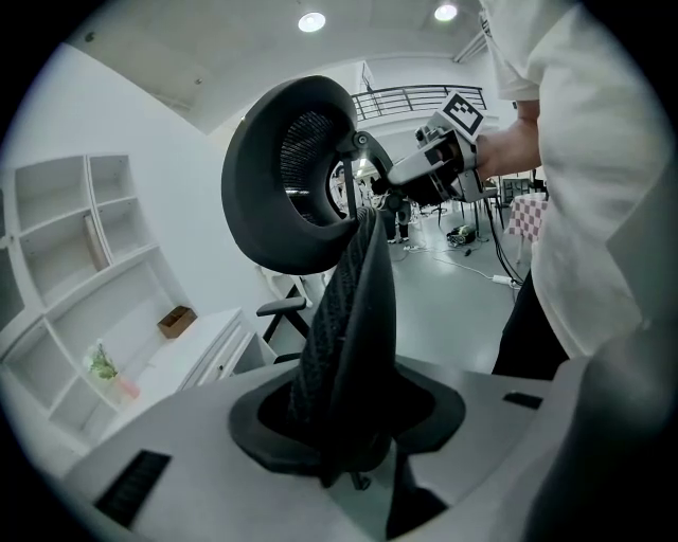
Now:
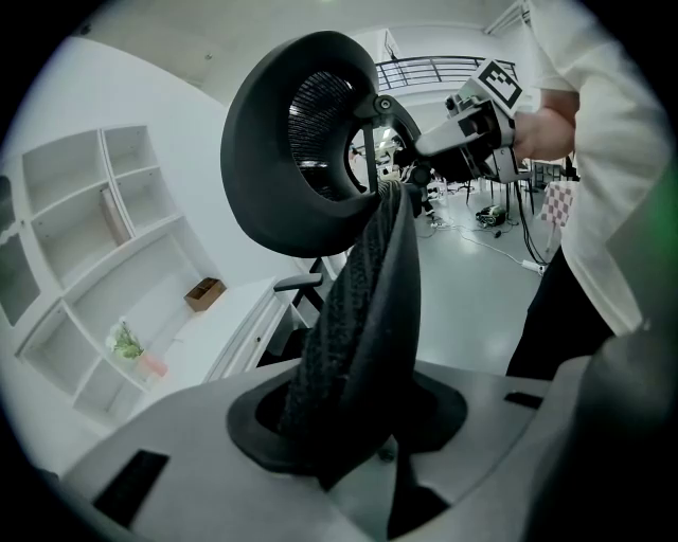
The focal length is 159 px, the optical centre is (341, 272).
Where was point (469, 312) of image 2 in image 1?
[441, 332]
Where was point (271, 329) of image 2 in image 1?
[235, 358]
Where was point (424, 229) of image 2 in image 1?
[397, 252]
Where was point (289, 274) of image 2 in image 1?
[268, 300]
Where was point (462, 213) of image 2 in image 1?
[434, 235]
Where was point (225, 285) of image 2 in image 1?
[195, 313]
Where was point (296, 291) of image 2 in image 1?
[272, 318]
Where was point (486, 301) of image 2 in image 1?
[458, 319]
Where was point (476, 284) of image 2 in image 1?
[447, 303]
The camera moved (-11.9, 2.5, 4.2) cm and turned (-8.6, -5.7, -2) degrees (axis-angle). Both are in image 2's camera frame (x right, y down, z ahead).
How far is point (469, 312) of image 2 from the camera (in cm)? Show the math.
In image 1: (441, 332)
Lens distortion: too large to triangulate
Depth ≈ 103.5 cm
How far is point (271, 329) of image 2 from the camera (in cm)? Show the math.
In image 1: (235, 358)
Lens distortion: too large to triangulate
Depth ≈ 65.4 cm
